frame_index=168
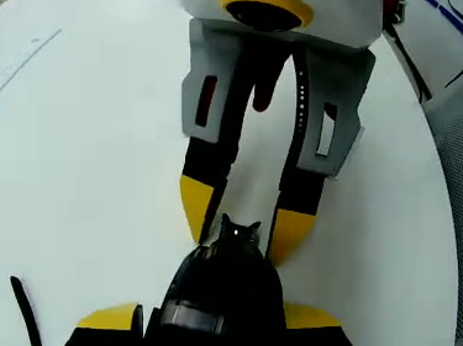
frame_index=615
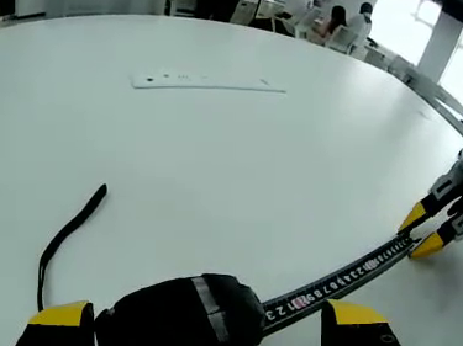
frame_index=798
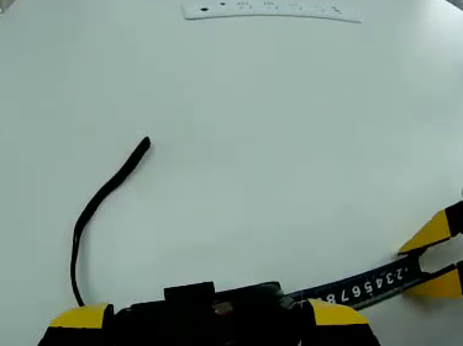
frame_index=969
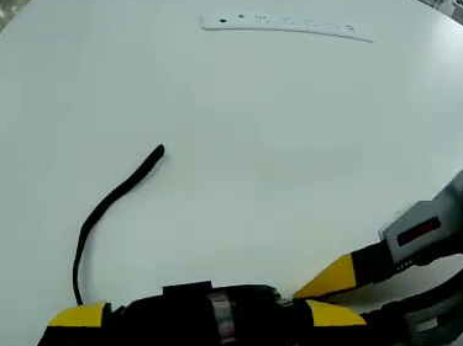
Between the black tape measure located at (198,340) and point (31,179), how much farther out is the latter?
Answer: Looks like 11.2 centimeters.
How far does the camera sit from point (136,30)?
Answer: Somewhere near 31.7 centimeters.
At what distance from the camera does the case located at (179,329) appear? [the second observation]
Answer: 8.4 centimeters from the camera.
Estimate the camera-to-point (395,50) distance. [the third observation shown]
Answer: Maybe 32.9 centimeters.
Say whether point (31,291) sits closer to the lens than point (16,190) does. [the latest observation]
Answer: Yes
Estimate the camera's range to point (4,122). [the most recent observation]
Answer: About 22.0 centimeters.
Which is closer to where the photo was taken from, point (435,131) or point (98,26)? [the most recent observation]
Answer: That's point (435,131).
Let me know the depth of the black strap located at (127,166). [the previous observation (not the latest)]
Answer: Its depth is about 19.6 centimeters.
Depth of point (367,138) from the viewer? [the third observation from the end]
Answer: About 48.6 centimeters from the camera.
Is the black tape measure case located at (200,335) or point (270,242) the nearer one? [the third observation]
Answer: The closer one is the black tape measure case located at (200,335).
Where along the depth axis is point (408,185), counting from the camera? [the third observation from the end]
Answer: 40.8 centimeters, roughly.
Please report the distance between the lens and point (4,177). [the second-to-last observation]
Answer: Approximately 18.7 centimeters.
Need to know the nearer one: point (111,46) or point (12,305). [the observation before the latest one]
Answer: Point (12,305) is closer.
